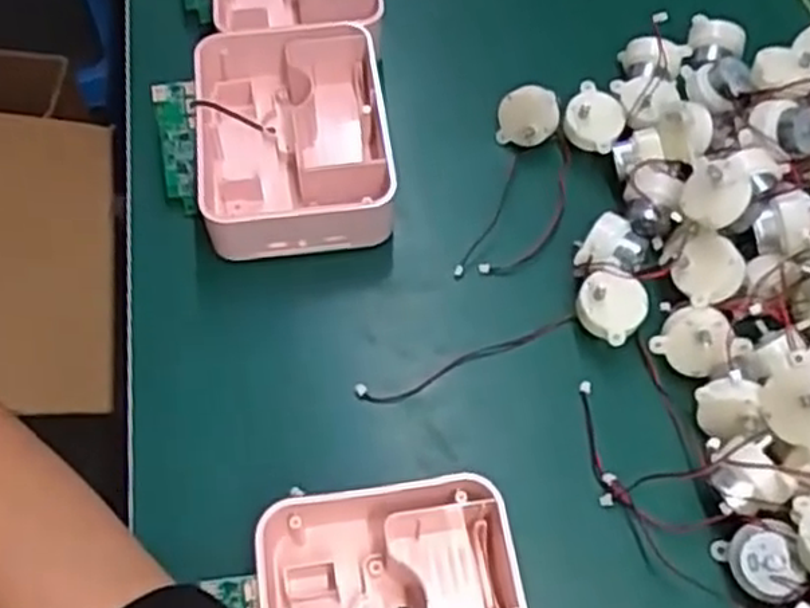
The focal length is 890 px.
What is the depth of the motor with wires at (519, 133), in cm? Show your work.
Opposite edges: (516, 87), (465, 274)
Actual size: about 10.4 cm
Apparent size = sqrt((516 - 465)^2 + (274 - 87)^2) = 194 px
Depth = focal length * actual size / apparent size = 890 * 10.4 / 194 = 47.7 cm
